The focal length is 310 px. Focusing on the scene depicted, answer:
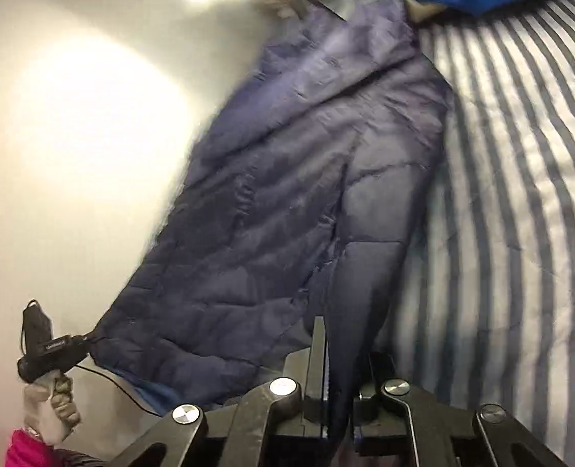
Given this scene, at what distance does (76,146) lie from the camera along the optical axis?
696mm

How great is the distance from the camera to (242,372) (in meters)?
0.257

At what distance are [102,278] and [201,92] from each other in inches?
26.96

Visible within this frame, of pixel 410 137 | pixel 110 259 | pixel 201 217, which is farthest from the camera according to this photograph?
pixel 110 259

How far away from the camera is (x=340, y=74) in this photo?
1.266 ft

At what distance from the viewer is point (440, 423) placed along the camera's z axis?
5.7 cm

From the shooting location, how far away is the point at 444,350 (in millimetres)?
164

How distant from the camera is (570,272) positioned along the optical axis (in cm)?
12.4

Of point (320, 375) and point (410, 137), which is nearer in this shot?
point (320, 375)

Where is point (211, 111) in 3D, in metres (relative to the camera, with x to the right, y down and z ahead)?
(-0.274, -0.423, 1.017)

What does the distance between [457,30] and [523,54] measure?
0.395 feet

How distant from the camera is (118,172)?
78.7cm

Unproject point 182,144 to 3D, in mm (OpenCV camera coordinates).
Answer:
(-341, -280, 935)

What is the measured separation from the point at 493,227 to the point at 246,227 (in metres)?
0.261

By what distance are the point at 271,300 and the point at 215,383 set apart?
9.9 cm

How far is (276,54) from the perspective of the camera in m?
0.648

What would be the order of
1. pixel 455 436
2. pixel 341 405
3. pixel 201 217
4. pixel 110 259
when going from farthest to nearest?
pixel 110 259
pixel 201 217
pixel 341 405
pixel 455 436

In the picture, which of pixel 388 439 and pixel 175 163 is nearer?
pixel 388 439

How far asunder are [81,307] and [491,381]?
84.9cm

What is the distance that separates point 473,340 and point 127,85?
1038mm

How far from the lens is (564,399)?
0.096 m

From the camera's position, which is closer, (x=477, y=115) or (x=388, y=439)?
(x=388, y=439)

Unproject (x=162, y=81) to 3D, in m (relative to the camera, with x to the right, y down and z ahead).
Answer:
(-0.428, -0.494, 0.892)
